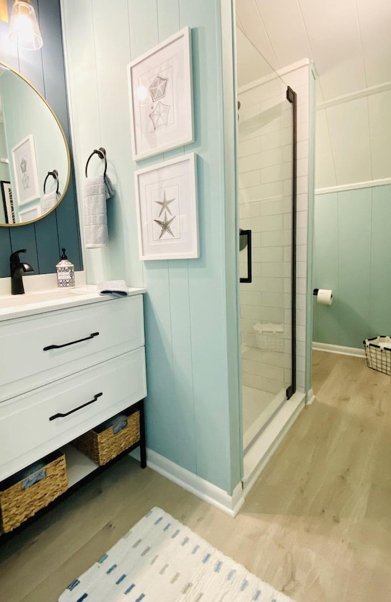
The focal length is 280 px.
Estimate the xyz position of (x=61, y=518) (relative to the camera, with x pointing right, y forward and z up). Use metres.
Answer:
(-0.58, 1.26, -0.94)

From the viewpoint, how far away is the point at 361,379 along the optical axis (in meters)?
2.45

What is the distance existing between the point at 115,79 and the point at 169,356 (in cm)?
132

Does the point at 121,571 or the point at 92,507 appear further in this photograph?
the point at 92,507

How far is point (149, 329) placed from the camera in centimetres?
139

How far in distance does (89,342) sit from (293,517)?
1128 millimetres

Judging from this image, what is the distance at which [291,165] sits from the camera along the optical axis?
1.85 metres

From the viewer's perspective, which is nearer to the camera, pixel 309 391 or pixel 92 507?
pixel 92 507

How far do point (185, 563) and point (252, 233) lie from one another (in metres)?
1.58

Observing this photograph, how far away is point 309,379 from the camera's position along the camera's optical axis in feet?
6.98

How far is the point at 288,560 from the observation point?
3.54 feet

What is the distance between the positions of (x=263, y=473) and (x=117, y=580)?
0.78 m

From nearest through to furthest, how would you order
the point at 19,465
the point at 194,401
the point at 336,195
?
1. the point at 19,465
2. the point at 194,401
3. the point at 336,195

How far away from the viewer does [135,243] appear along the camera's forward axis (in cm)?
136

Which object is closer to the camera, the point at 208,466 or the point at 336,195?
the point at 208,466

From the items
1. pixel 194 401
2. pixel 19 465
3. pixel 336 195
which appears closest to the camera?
pixel 19 465

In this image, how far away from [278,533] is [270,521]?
0.06 metres

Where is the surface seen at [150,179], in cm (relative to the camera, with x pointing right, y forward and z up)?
(-20, 120, 53)

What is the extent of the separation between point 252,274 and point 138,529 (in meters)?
1.36

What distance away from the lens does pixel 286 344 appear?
2.05 m

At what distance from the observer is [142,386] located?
1.41 meters

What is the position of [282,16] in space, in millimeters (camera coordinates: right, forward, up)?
(469, 1460, 1539)

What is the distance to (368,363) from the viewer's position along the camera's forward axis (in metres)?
2.64
